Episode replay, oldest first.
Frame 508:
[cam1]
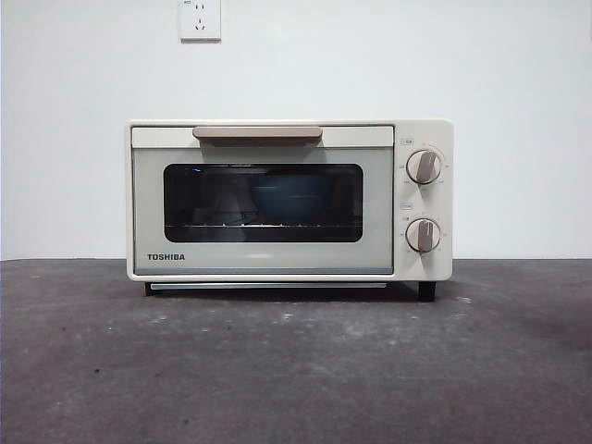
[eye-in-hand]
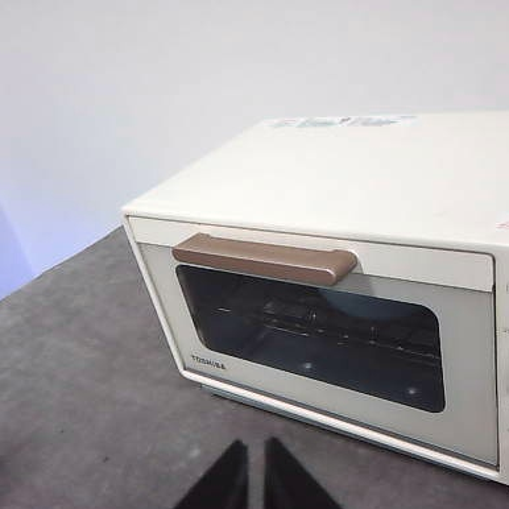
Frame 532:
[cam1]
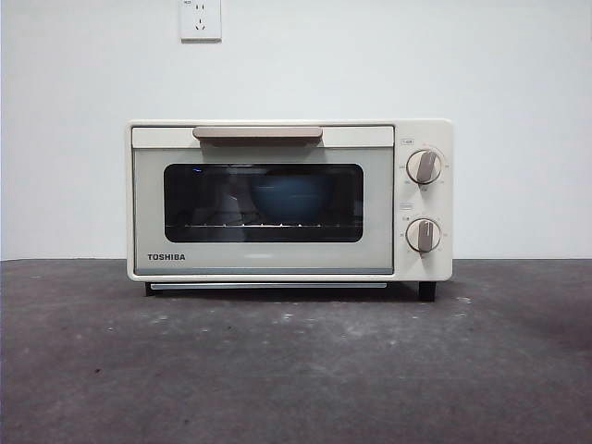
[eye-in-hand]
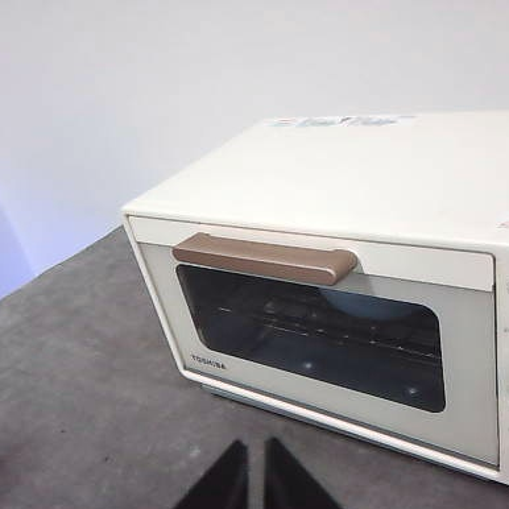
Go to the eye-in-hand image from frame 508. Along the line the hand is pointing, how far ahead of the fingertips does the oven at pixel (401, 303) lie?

Around 23.2 centimetres.

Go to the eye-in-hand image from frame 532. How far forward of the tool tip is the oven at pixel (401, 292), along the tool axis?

Around 22.8 centimetres.

